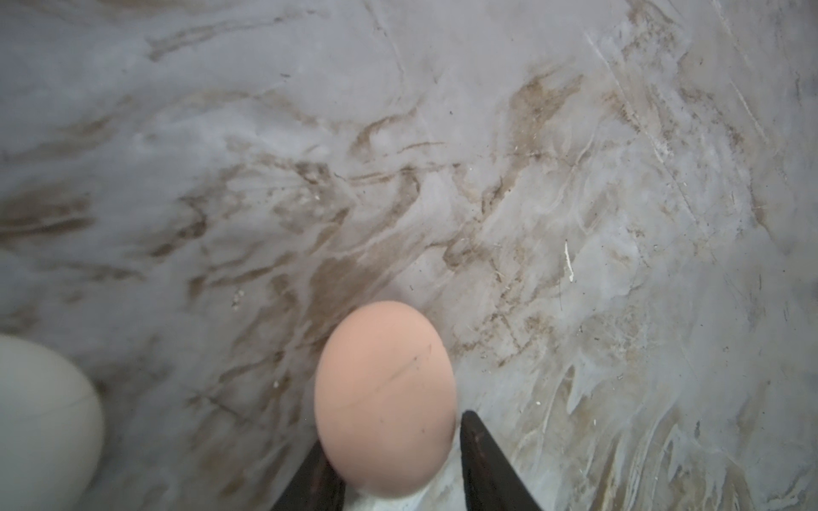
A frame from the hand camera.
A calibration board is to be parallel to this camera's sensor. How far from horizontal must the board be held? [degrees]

24

